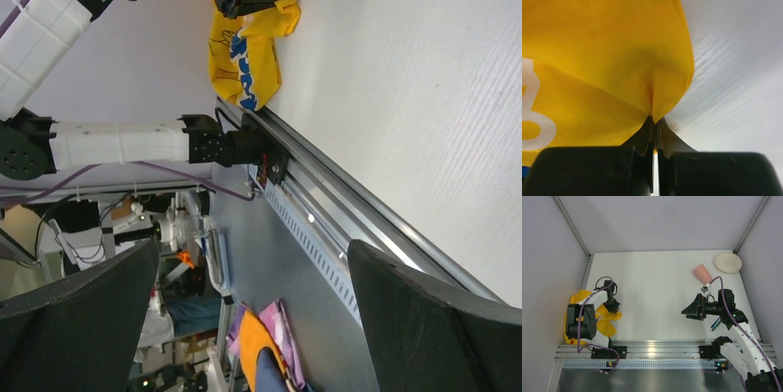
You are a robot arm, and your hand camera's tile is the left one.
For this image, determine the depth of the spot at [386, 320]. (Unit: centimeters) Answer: 10.6 centimetres.
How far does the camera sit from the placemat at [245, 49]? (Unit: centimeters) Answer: 56.6 centimetres.
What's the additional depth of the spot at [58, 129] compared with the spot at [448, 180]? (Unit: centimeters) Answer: 16.4 centimetres.
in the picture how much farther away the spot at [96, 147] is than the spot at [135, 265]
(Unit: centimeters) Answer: 32.9 centimetres.
